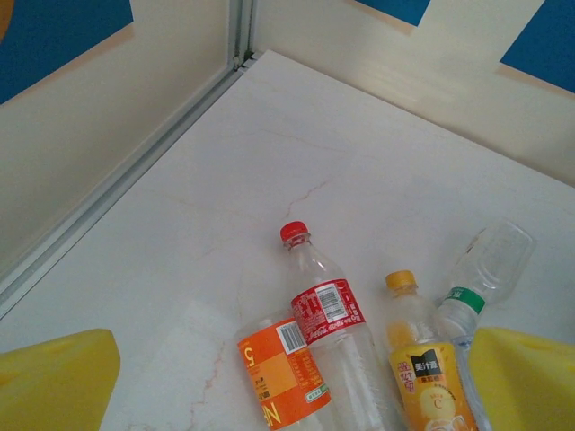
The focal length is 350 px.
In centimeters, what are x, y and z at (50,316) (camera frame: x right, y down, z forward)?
(-22.7, 9.7, 33.4)

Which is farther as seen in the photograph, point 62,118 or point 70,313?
point 62,118

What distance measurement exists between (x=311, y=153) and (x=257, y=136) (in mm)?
81

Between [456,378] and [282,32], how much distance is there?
0.562 m

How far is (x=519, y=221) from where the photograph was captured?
1.660 ft

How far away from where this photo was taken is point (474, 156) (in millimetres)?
565

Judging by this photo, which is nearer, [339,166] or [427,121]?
[339,166]

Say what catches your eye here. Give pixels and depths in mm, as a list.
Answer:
- red-labelled bottle (328, 314): 320 mm

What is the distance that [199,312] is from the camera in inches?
14.20

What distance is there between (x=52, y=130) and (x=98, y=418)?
358 millimetres

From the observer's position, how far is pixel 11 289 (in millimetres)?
346

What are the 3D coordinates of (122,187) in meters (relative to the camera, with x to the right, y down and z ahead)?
(-0.201, -0.034, 0.427)

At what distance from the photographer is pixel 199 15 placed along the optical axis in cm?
50.0

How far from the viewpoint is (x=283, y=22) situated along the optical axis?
0.584 meters

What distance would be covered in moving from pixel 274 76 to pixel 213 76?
0.112 metres

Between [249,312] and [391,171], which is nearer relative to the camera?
[249,312]

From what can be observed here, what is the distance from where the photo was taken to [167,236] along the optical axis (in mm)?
399

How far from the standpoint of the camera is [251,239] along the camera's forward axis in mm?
416
